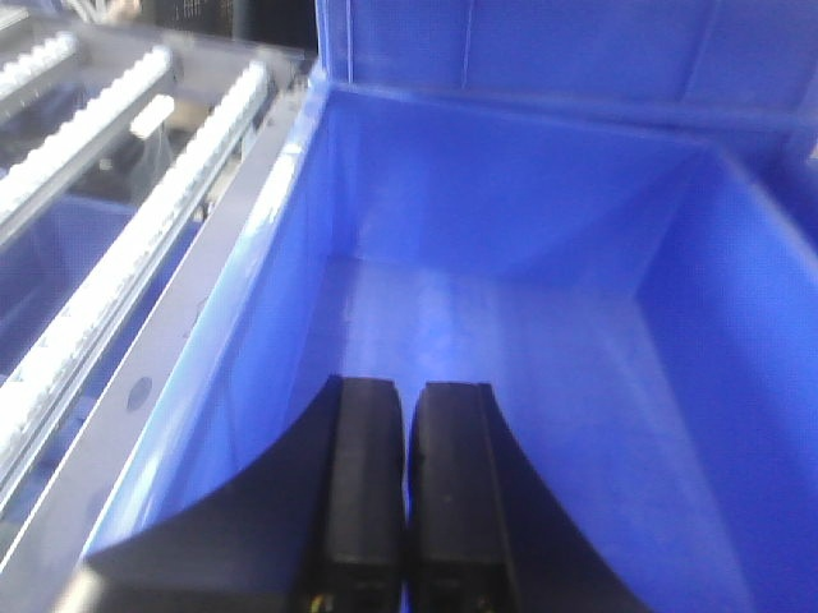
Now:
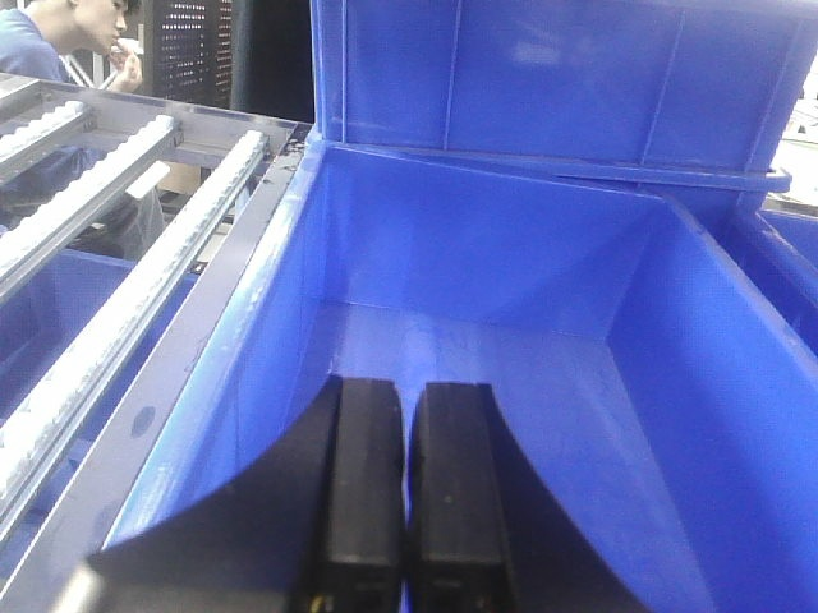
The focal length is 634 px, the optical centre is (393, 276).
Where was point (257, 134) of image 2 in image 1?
[261, 67]
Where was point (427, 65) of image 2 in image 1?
out of view
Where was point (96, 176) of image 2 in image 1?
[90, 117]
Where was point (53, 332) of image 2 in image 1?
[58, 280]
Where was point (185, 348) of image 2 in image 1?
[184, 311]
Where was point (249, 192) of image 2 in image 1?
[256, 130]
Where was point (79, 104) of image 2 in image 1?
[71, 37]
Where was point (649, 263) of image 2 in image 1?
[687, 215]
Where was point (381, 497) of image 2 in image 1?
on the gripper
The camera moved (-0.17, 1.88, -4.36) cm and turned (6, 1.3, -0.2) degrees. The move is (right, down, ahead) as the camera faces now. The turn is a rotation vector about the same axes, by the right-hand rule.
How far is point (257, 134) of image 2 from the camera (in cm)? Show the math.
In image 1: (261, 67)
Lens distortion: small
Without the rotation = (261, 67) rotated by (-6, -1.3, 0.2) degrees = (250, 137)
Shift in x = 250 - 257 = -7 px, too small to triangulate
Depth by eye ≈ 106.2 cm
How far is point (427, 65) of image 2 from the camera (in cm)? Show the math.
In image 1: out of view, so can't triangulate
Depth by eye ≈ 57.5 cm
